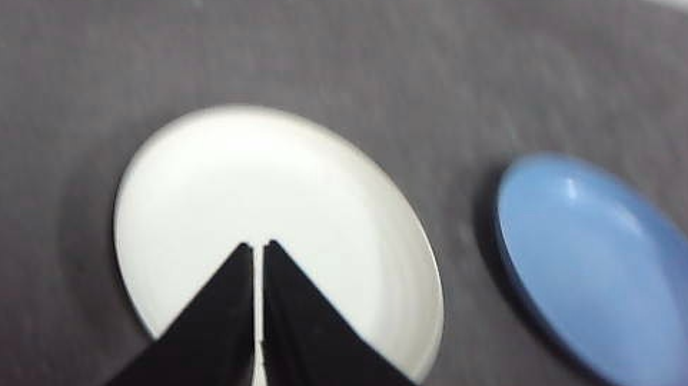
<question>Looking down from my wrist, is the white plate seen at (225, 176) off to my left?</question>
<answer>yes</answer>
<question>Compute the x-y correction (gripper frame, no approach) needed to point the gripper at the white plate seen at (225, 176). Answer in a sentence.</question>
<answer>Go 2.3cm to the left and 12.0cm down.</answer>
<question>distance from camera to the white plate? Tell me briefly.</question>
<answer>Roughly 42.1cm from the viewpoint.</answer>
